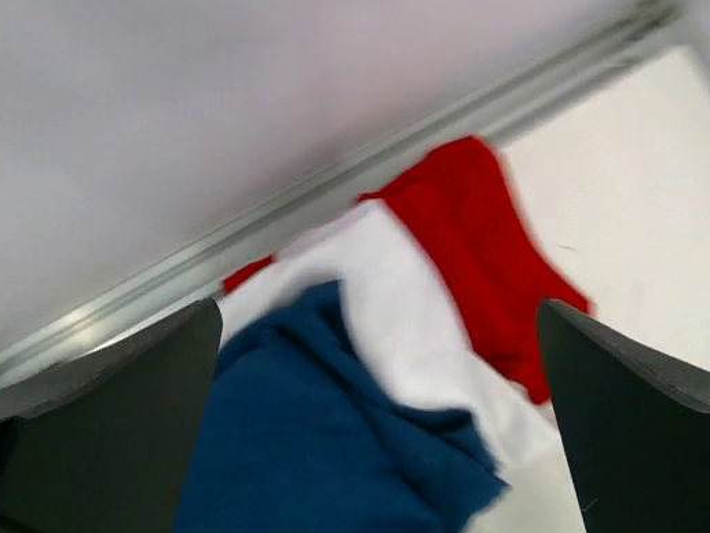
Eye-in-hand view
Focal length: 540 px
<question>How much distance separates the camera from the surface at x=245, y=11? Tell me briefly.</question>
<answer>It's about 20.7cm away.</answer>
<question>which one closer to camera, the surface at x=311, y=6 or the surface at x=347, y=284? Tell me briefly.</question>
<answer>The nearer one is the surface at x=311, y=6.</answer>
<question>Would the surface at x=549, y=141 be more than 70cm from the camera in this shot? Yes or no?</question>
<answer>no</answer>
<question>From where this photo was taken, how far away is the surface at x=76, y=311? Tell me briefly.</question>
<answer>Close to 44.1cm.</answer>
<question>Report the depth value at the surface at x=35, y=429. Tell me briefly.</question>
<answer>It's roughly 7.4cm from the lens.</answer>
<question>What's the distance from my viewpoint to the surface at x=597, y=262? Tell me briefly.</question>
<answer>Around 45.7cm.</answer>
